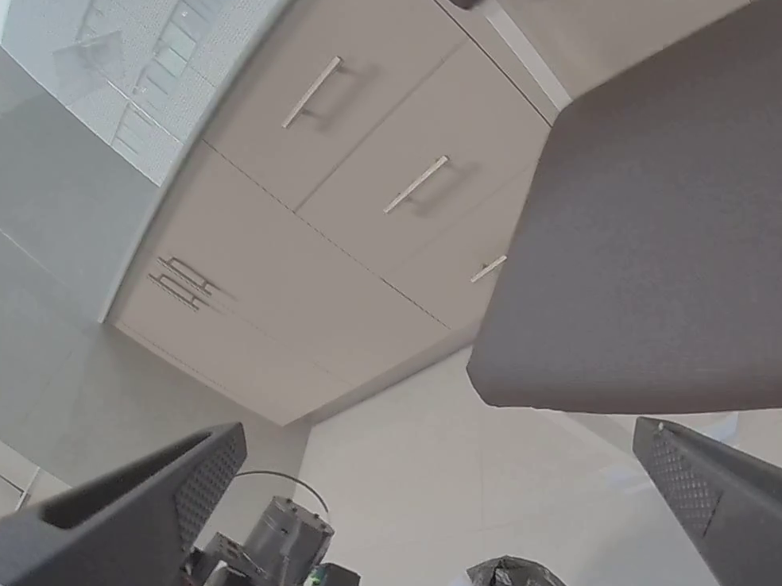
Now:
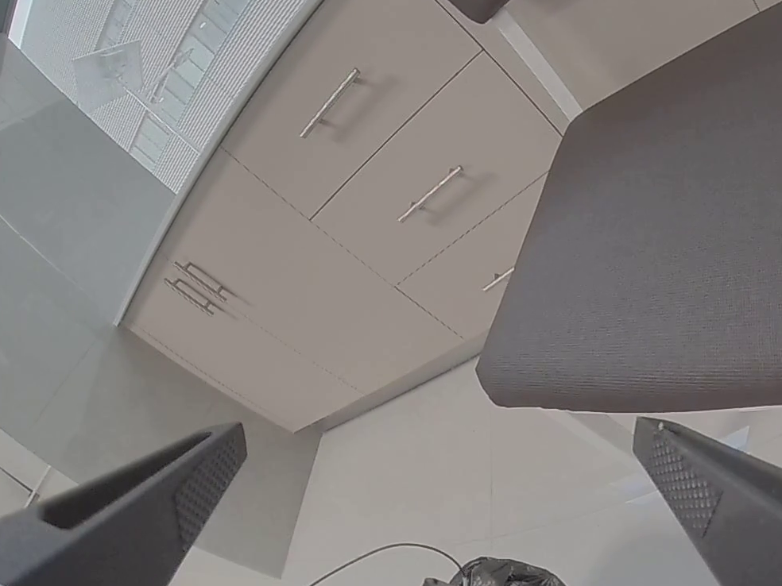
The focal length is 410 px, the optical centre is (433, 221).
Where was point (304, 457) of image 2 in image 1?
[294, 451]
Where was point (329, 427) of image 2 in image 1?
[318, 420]
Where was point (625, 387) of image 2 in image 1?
[621, 388]
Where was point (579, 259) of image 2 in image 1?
[571, 254]
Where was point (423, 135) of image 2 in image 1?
[409, 125]
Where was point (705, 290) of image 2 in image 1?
[702, 288]
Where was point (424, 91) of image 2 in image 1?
[410, 80]
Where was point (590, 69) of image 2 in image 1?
[579, 57]
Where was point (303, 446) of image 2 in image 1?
[292, 439]
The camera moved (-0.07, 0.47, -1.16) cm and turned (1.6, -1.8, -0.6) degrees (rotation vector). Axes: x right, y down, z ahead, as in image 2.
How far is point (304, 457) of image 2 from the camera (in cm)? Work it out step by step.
In image 1: (294, 451)
Lens distortion: too large to triangulate
Estimated depth ≈ 124.0 cm
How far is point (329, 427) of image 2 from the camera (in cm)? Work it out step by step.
In image 1: (318, 420)
Lens distortion: too large to triangulate
Estimated depth ≈ 133.1 cm
